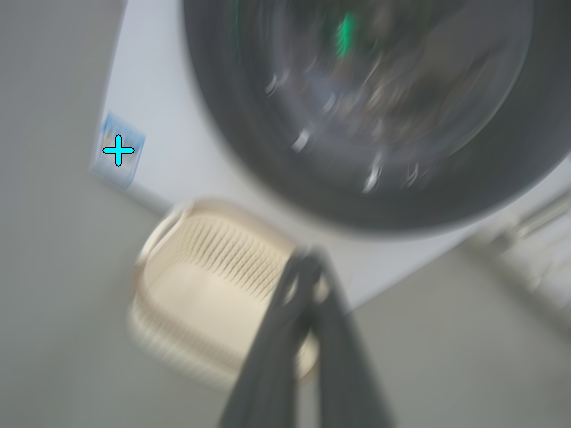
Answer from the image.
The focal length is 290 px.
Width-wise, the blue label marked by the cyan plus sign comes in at eight centimetres.
